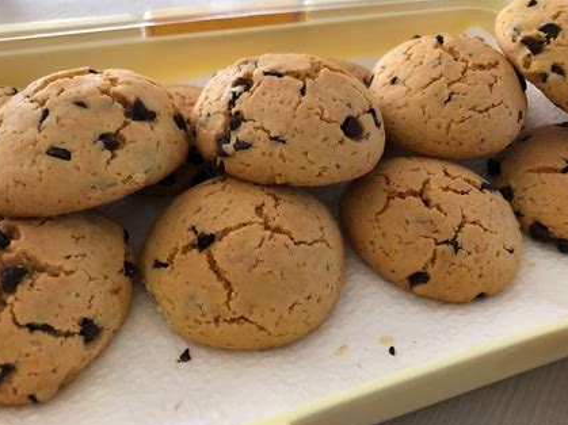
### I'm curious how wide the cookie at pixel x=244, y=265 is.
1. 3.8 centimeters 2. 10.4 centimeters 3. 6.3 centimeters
3

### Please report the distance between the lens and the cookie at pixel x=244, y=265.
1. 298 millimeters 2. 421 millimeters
1

